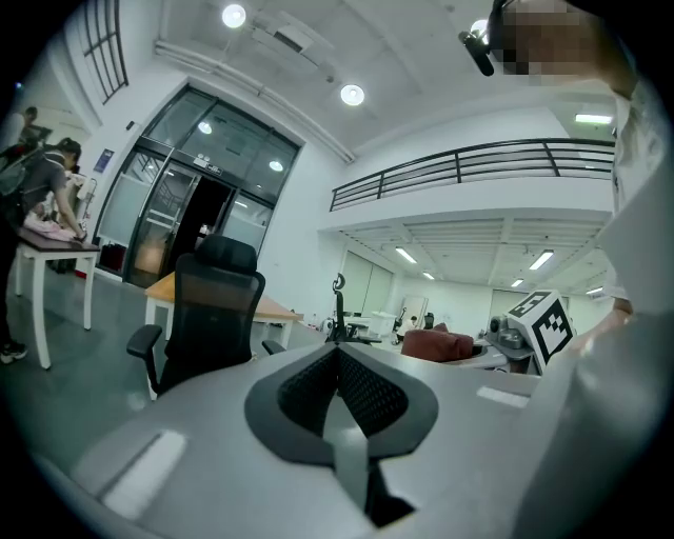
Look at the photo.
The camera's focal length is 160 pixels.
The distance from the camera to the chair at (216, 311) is 0.71 m.
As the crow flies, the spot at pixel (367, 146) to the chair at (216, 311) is 4.87 m.
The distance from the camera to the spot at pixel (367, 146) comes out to 3.67 m.
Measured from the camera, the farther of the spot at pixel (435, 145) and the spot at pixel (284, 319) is the spot at pixel (435, 145).
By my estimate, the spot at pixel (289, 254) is 3.48 m from the camera.
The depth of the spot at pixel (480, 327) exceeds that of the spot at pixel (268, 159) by 0.87 m.
